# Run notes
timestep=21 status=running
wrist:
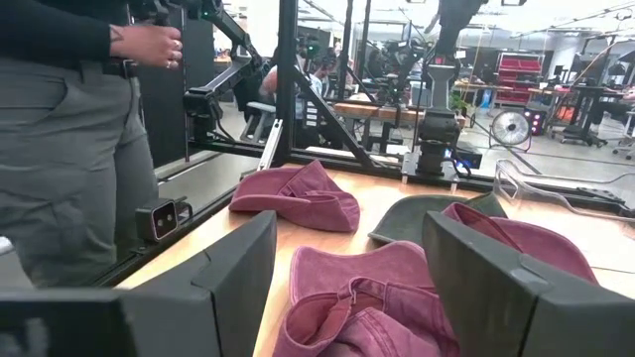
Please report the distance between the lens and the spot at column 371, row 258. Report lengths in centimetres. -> 40.4
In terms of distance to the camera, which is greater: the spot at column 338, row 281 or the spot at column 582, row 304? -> spot at column 338, row 281
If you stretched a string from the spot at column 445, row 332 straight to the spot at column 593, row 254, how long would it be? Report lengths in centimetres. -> 37.9
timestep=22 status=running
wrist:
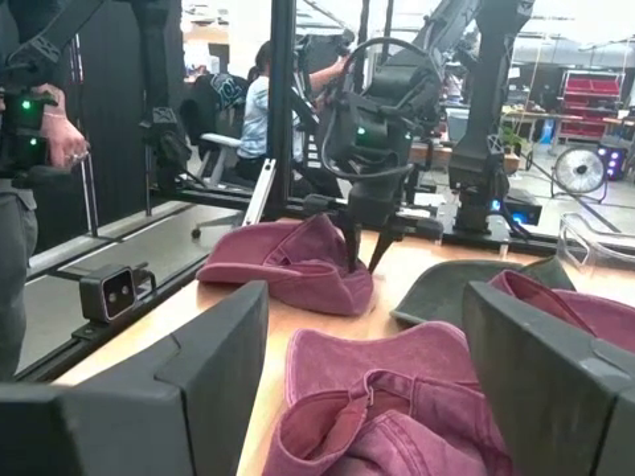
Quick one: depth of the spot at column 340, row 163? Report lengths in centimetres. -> 49.7
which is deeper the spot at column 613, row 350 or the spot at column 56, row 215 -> spot at column 56, row 215
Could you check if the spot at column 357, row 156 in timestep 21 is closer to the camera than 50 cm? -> No.
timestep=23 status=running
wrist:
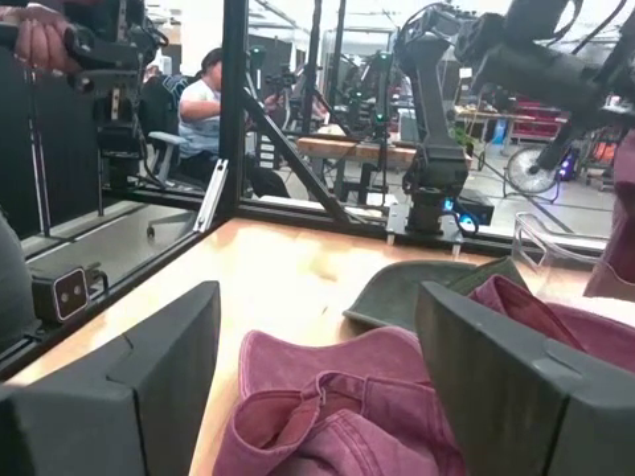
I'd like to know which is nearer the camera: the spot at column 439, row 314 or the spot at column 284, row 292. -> spot at column 439, row 314
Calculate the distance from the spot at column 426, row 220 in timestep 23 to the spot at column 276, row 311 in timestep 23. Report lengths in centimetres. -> 37.8
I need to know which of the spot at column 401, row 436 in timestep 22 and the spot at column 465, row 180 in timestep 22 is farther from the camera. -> spot at column 465, row 180 in timestep 22
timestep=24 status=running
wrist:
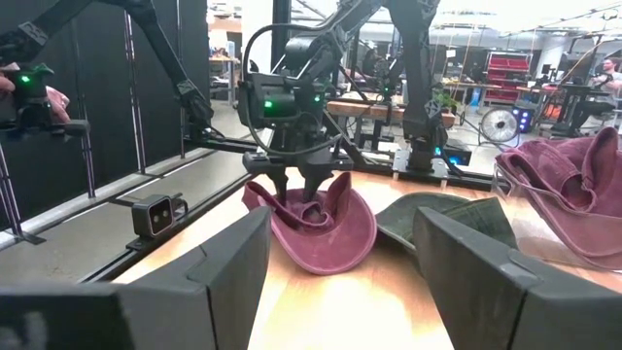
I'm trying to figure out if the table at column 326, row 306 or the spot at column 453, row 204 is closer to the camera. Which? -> table at column 326, row 306
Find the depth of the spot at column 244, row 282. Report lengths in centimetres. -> 7.9
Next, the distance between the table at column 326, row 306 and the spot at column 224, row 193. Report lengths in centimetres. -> 32.0
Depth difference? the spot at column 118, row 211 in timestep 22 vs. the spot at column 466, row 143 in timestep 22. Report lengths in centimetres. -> 211.9
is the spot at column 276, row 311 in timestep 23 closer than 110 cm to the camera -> Yes.
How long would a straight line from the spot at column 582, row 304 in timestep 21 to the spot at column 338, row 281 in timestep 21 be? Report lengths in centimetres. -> 33.6
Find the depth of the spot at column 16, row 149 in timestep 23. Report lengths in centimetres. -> 220.7
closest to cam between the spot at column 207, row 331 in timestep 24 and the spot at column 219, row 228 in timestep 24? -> spot at column 207, row 331 in timestep 24
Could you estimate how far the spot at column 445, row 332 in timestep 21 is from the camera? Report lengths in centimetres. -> 29.0
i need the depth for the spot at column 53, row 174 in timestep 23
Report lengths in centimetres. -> 246.5
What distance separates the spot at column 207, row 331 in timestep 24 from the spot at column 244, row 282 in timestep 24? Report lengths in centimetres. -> 1.9
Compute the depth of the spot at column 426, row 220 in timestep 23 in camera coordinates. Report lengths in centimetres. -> 77.0
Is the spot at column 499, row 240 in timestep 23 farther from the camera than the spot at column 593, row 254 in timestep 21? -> Yes.
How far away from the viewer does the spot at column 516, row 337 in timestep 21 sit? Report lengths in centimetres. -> 6.2
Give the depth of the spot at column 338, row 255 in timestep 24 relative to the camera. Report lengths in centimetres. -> 42.8
